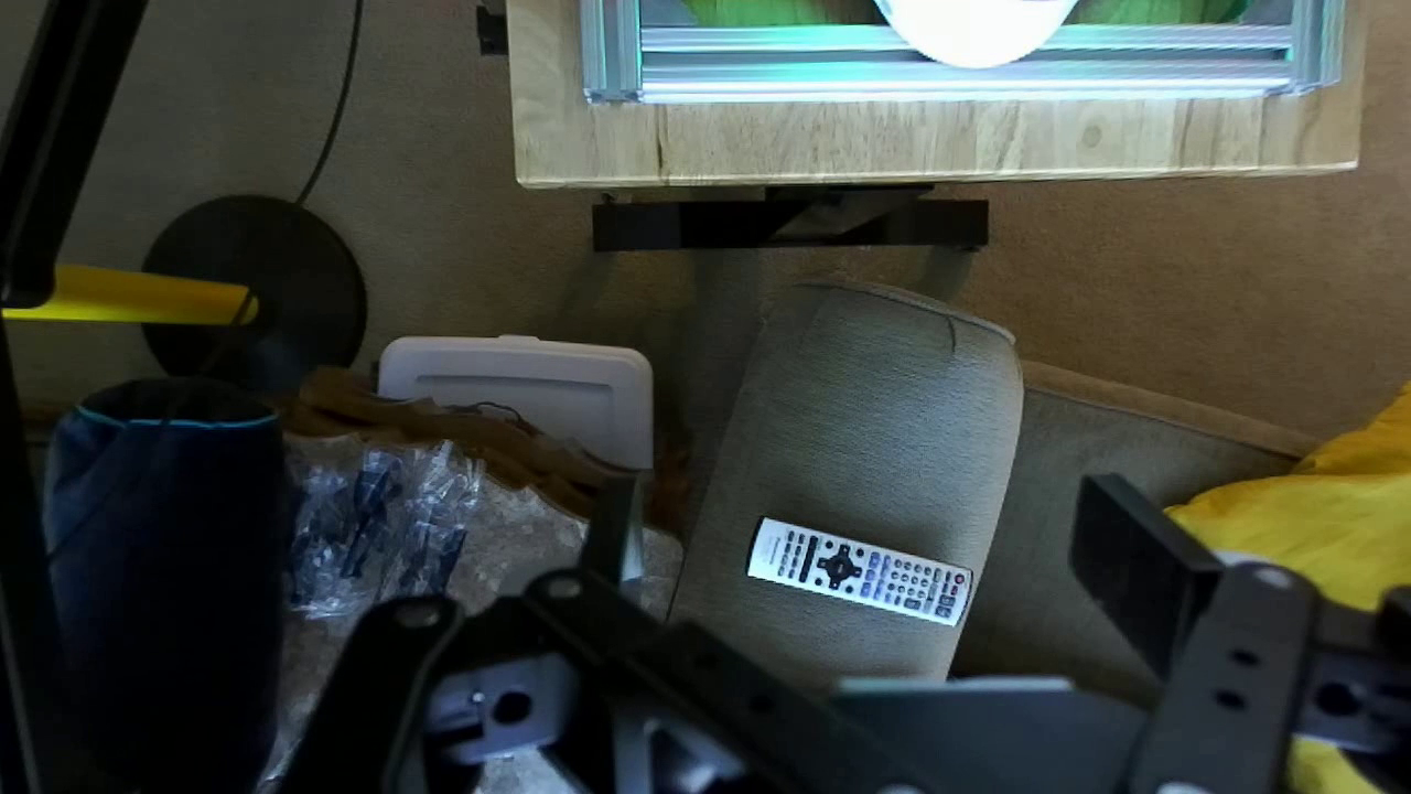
the remote at x=879, y=577 real-world length = 7.7 inches
the remote at x=879, y=577 grip opening = 2.1 inches
estimated depth of the remote at x=879, y=577 = 27.7 inches
